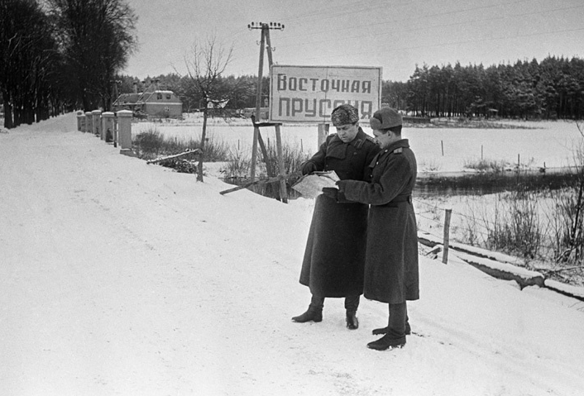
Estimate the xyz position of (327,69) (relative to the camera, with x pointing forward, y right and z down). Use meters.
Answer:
(10.13, 0.61, -2.23)

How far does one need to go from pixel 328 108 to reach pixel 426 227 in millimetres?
3780

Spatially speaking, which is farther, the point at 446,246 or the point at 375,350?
the point at 446,246

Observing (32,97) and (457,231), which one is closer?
(457,231)

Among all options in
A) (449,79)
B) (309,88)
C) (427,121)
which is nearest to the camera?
(309,88)

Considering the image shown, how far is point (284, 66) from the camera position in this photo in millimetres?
10328

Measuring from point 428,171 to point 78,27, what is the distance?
16091 millimetres

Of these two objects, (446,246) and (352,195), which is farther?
(446,246)

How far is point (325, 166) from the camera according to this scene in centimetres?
442

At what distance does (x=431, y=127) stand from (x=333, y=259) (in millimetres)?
47814

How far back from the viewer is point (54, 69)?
35.2m

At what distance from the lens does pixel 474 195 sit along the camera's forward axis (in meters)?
17.6

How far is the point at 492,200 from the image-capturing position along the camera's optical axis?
1619 centimetres

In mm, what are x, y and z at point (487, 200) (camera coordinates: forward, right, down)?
(16218, 5410, 69)

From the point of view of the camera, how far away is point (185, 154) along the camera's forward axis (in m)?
14.8

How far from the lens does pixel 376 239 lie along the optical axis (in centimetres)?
400

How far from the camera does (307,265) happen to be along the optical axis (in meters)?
4.50

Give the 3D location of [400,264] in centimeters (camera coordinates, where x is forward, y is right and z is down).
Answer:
(396, 74, 45)

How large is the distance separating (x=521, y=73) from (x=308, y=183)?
56.9 meters

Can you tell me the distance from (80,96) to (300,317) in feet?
109

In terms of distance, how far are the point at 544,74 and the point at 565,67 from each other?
26.4 feet

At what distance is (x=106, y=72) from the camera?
1131 inches

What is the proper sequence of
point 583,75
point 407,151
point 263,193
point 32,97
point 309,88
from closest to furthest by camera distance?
point 407,151 < point 309,88 < point 263,193 < point 583,75 < point 32,97
